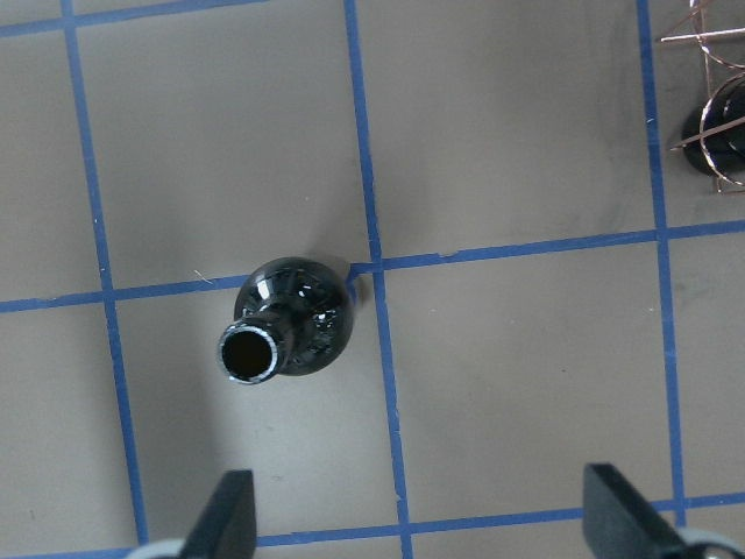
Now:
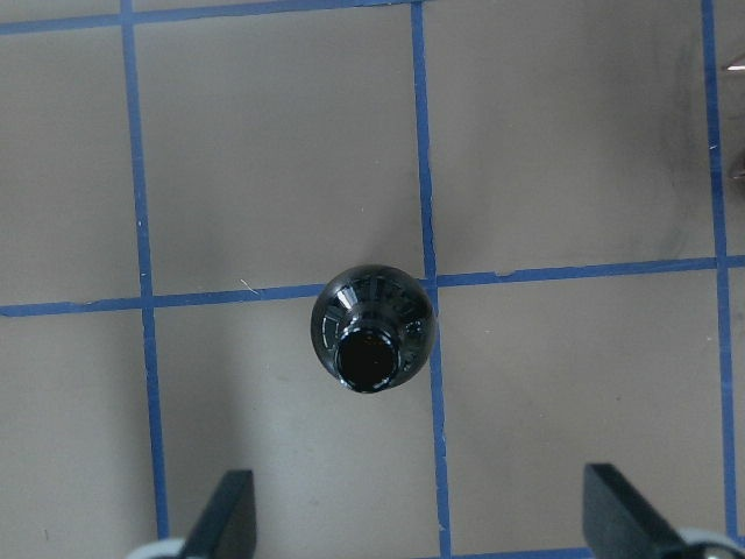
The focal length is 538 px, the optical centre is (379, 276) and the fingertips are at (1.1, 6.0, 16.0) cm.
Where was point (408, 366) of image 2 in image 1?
[326, 351]
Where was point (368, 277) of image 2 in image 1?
[288, 269]
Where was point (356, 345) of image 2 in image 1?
[242, 338]
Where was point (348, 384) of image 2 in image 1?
[233, 375]
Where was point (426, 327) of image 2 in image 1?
[341, 315]
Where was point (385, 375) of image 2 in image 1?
[266, 367]
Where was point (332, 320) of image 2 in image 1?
[250, 311]
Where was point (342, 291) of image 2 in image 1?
[263, 282]
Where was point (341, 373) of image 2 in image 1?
[226, 366]
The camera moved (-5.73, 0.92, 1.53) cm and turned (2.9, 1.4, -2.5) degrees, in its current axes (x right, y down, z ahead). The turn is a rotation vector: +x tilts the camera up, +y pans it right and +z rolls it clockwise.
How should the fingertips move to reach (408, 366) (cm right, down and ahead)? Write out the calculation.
Match in image 1: (326, 351)
Lens distortion: small
Without the rotation = (326, 351) rotated by (-2.9, -1.4, 2.5) degrees = (308, 377)
Disparity in x = 308 − 408 = -100 px
Pixels from centre = 308 − 379 = -71 px
Depth = (focal length × move right − pixels from centre × move ahead) / disparity = (538 × (-5.73) − (-71) × 1.53) / (-100) = (-3082.74 − (-108.63)) / (-100) = -2974.11 / (-100) = 29.7 cm
Right of the camera = (x − centre x) × depth / focal length = (408 − 379) × 29.7 / 538 = 1.6 cm
Down from the camera = (y − centre y) × depth / focal length = (366 − 276) × 29.7 / 538 = 5.0 cm
From the fingertips = (right, down, depth) − fingertips = (1.6, 5.0, 29.7) − (1.1, 6.0, 16.0) = (0.5, -1.0, 13.7) cm
Between the fingers? no
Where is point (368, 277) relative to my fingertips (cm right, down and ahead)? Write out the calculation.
Match in image 1: (288, 269)
Lens distortion: small
Without the rotation = (288, 269) rotated by (-2.9, -1.4, 2.5) degrees = (274, 292)
Disparity in x = 274 − 368 = -94 px
Pixels from centre = 274 − 379 = -105 px
Depth = (focal length × move right − pixels from centre × move ahead) / disparity = (538 × (-5.73) − (-105) × 1.53) / (-94) = (-3082.74 − (-160.65)) / (-94) = -2922.09 / (-94) = 31.1 cm
Right of the camera = (x − centre x) × depth / focal length = (368 − 379) × 31.1 / 538 = -0.6 cm
Down from the camera = (y − centre y) × depth / focal length = (277 − 276) × 31.1 / 538 = 0.1 cm
From the fingertips = (right, down, depth) − fingertips = (-0.6, 0.1, 31.1) − (1.1, 6.0, 16.0) = (-1.7, -5.9, 15.1) cm
Between the fingers? no
